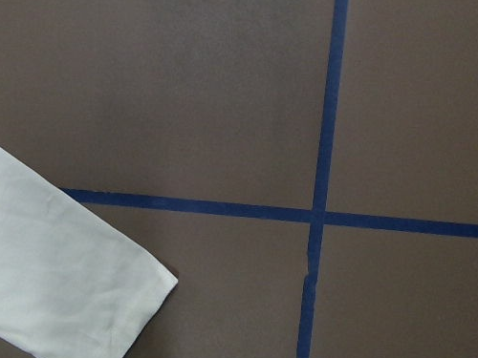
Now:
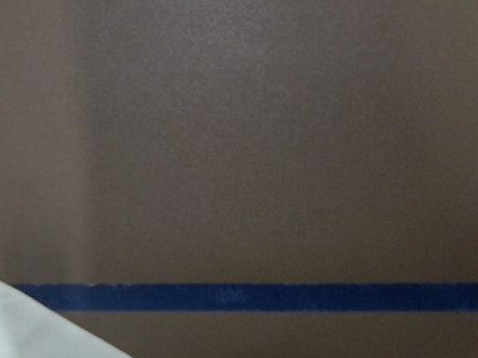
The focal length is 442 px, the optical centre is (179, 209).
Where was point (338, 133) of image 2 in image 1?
[215, 131]
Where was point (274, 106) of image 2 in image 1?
[187, 116]
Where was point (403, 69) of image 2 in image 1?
[247, 105]
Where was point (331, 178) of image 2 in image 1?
[209, 151]
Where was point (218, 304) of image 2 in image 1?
[153, 205]
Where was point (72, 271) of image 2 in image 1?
[86, 183]
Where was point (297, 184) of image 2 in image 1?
[194, 153]
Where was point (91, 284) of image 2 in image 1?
[95, 190]
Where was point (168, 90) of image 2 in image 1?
[139, 103]
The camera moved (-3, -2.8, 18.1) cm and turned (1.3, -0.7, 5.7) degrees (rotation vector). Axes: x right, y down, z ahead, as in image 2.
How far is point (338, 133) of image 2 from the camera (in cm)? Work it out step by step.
Match in image 1: (215, 131)
Lens distortion: small
With the camera's turn undone = (215, 131) rotated by (-1.3, 0.7, -5.7) degrees = (213, 138)
Disparity in x = 213 - 338 = -125 px
Pixels from centre = 213 - 179 = 34 px
Depth = (focal length * move right - pixels from centre * move ahead) / disparity = (442 * (-3) - 34 * 18.1) / (-125) = (-1326 - 615.4) / (-125) = -1941.4 / (-125) = 15.5 cm
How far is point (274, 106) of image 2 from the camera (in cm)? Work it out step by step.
Match in image 1: (187, 116)
Lens distortion: small
With the camera's turn undone = (187, 116) rotated by (-1.3, 0.7, -5.7) degrees = (184, 126)
Disparity in x = 184 - 274 = -90 px
Pixels from centre = 184 - 179 = 5 px
Depth = (focal length * move right - pixels from centre * move ahead) / disparity = (442 * (-3) - 5 * 18.1) / (-90) = (-1326 - 90.5) / (-90) = -1416.5 / (-90) = 15.7 cm
